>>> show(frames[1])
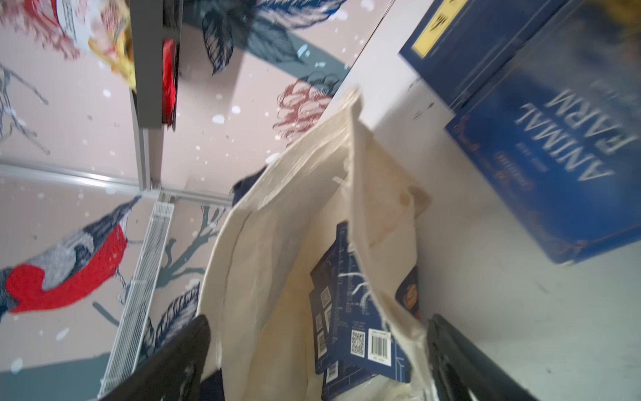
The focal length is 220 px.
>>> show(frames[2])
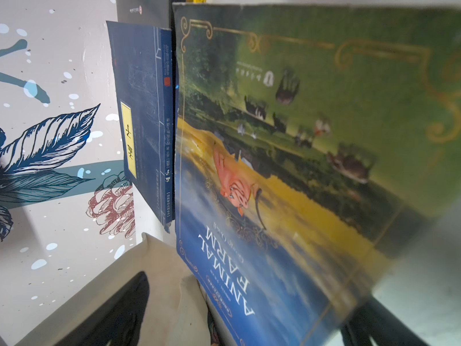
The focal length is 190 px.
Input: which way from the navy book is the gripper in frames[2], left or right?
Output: right
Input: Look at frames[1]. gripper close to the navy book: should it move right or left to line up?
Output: right
